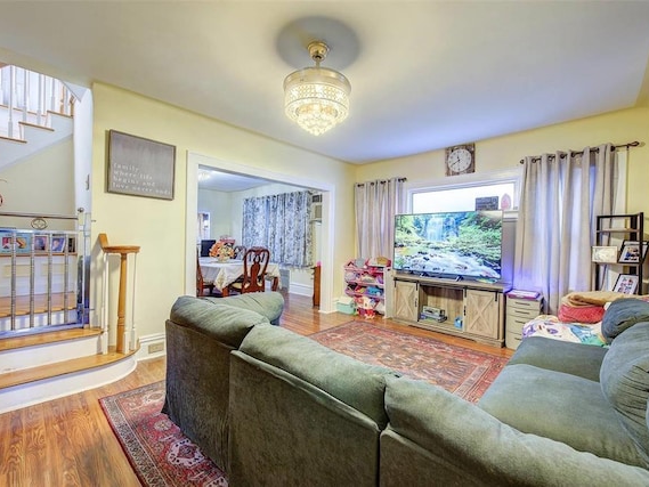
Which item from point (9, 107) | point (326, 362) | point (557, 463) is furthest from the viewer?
point (9, 107)

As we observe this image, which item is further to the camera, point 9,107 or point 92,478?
point 9,107

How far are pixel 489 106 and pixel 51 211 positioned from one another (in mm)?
5211

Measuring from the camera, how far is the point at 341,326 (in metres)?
4.03

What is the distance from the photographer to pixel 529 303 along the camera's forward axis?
10.5 ft

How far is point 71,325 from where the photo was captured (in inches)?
101

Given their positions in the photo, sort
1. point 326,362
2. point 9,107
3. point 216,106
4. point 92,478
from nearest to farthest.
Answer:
point 326,362 → point 92,478 → point 216,106 → point 9,107

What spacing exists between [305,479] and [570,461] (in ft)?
2.51

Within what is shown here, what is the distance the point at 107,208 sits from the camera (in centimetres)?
266

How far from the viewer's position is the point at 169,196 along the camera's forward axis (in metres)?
3.02

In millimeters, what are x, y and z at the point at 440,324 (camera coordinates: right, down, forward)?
(1539, 1071, 3964)

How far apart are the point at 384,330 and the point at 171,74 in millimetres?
3524

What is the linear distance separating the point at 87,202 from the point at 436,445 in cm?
339

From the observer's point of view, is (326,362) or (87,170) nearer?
(326,362)

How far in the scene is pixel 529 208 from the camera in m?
3.45

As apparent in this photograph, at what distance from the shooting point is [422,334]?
377 cm

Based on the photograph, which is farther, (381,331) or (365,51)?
(381,331)

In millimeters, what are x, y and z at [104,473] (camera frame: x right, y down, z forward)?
(-1094, 1147, 1505)

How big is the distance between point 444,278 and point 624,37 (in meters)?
2.76

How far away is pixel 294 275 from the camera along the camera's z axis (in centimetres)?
659

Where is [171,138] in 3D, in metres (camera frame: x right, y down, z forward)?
(-1.53, -1.05, 3.03)

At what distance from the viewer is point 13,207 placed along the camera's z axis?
3540 mm

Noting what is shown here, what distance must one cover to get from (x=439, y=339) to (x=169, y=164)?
3.56 metres
